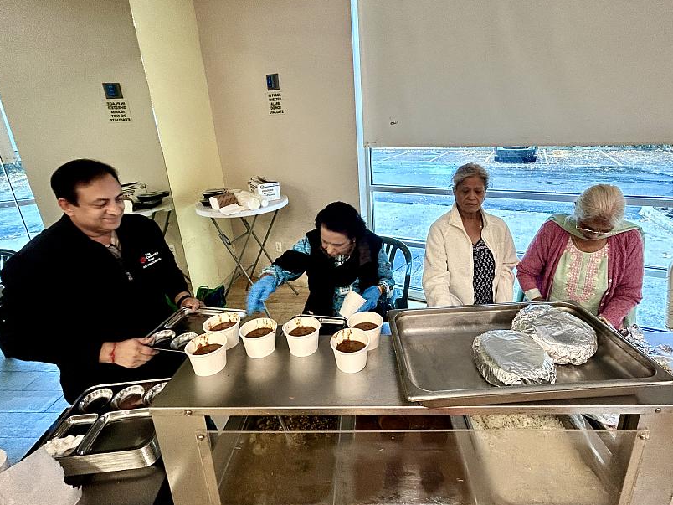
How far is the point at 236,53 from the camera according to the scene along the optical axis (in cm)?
316

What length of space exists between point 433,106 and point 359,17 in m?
0.86

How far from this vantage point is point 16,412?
6.73 ft

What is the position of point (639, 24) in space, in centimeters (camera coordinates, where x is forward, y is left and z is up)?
(209, -174, 131)

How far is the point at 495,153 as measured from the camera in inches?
113

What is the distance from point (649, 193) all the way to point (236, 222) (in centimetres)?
343

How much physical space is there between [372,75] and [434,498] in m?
2.75

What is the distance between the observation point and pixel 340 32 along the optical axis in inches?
109

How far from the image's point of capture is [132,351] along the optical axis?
116cm

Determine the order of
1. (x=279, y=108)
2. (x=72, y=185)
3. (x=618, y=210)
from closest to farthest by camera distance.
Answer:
(x=72, y=185) < (x=618, y=210) < (x=279, y=108)

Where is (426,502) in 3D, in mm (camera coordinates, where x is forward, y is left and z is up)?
(798, -197, -548)

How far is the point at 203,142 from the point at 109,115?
93 cm

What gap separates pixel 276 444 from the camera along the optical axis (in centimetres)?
83

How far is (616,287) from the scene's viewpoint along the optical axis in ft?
5.75

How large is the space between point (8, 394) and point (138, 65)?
233 centimetres

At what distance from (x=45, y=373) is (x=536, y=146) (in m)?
3.64

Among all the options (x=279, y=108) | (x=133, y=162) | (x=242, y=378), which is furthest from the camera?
(x=279, y=108)

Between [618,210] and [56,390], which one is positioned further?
[56,390]

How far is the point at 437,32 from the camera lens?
2.48 metres

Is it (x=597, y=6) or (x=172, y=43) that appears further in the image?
(x=172, y=43)

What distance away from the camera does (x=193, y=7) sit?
310cm

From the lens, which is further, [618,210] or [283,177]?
[283,177]

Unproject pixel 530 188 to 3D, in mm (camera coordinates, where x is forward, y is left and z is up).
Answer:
(2853, -1520, 500)
